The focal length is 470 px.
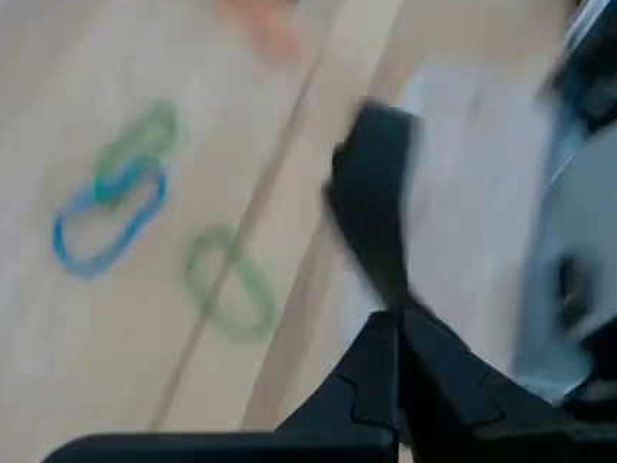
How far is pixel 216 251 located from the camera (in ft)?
0.98

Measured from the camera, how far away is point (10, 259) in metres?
0.26

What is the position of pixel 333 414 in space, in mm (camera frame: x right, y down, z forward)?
(3, 24, 61)

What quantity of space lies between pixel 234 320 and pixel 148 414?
6.9 cm

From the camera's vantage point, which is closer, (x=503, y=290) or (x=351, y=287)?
(x=351, y=287)

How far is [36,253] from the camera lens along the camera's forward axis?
10.43 inches

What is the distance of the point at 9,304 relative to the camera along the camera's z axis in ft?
0.83

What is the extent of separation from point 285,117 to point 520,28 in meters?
0.30

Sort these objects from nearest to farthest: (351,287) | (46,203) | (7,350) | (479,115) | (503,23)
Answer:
(7,350) → (46,203) → (351,287) → (479,115) → (503,23)

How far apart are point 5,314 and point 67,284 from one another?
31 millimetres

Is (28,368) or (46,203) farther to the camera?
(46,203)

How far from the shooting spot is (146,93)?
1.028 ft

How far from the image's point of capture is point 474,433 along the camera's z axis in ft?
0.18

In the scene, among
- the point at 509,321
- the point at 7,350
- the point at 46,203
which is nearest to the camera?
the point at 7,350

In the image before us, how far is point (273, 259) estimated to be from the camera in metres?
0.31

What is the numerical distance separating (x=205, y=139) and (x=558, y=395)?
12.29 inches

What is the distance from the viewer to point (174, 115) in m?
0.32

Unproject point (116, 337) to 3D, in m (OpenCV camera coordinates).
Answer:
(-0.105, 0.059, 0.266)

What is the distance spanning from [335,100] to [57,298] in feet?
0.76

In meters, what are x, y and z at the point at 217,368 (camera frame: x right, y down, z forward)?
(-0.053, 0.081, 0.279)

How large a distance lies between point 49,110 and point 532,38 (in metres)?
0.45

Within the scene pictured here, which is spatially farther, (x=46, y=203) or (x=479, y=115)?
(x=479, y=115)

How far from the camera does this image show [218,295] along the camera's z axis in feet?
0.96
